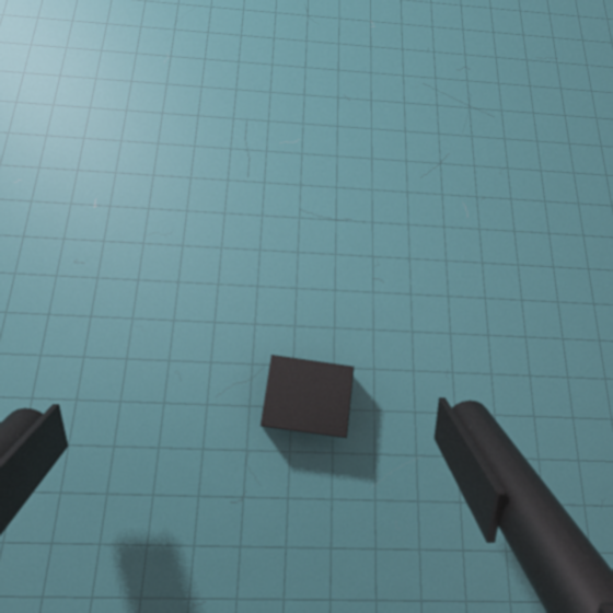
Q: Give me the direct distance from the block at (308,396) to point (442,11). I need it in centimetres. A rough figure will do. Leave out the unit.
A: 18
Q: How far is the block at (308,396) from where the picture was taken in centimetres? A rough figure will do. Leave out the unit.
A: 13
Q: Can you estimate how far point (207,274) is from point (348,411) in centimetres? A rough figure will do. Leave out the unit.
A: 7
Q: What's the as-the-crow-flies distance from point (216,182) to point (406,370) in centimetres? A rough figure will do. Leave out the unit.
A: 10
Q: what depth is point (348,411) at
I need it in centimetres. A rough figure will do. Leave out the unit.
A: 13
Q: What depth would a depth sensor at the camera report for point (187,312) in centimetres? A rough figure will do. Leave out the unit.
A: 14
